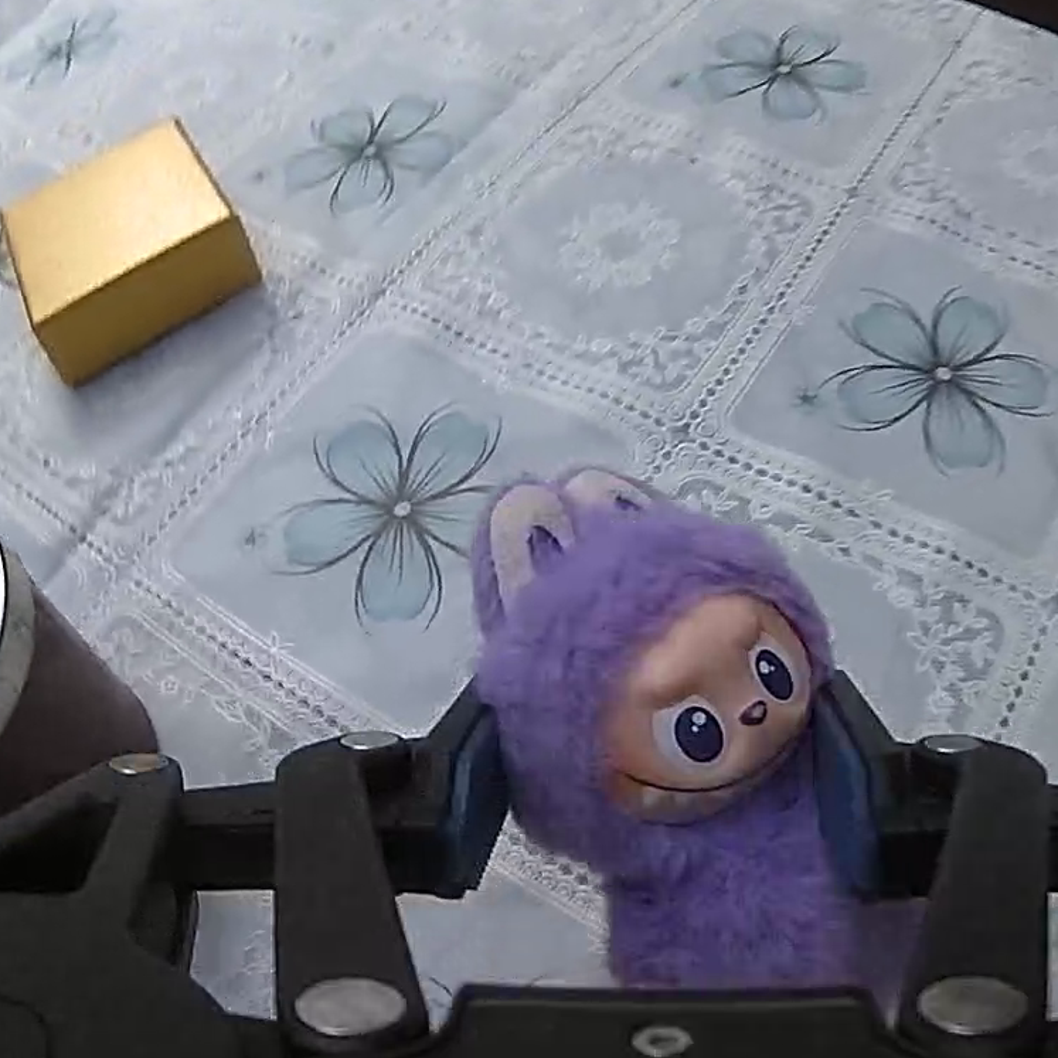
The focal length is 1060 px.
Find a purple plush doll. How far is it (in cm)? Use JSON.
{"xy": [652, 640], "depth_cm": 12.3}
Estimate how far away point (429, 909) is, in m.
0.251
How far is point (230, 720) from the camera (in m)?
0.280
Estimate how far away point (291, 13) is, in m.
0.501
